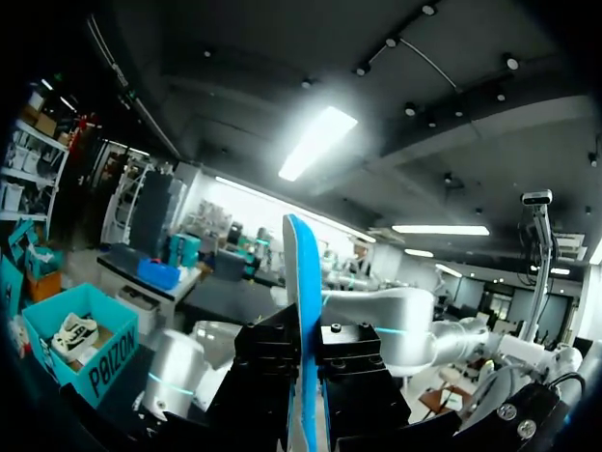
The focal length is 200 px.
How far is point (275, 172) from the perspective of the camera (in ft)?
15.150

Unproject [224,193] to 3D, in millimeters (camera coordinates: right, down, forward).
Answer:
(-1969, -838, 4945)

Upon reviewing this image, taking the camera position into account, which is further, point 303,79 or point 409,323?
point 303,79

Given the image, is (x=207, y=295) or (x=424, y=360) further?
(x=207, y=295)

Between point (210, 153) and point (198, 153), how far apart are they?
433 mm

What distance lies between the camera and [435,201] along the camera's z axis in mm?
3131

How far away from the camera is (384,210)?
4.627 meters

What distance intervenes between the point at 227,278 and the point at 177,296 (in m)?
0.934

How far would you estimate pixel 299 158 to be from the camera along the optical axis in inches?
98.58

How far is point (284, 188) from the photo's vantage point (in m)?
5.062

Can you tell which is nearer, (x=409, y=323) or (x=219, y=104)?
(x=409, y=323)

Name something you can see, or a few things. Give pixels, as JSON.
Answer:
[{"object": "shoebox", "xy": [99, 367]}, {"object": "insole", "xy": [303, 287]}]

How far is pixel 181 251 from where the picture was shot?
1735 mm

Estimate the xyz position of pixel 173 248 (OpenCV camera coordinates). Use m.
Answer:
(-1.239, 0.208, 1.688)

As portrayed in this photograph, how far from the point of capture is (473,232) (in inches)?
108.53

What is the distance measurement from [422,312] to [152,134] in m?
5.692

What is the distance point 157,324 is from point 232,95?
3.083 meters

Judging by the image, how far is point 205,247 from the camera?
14.502ft
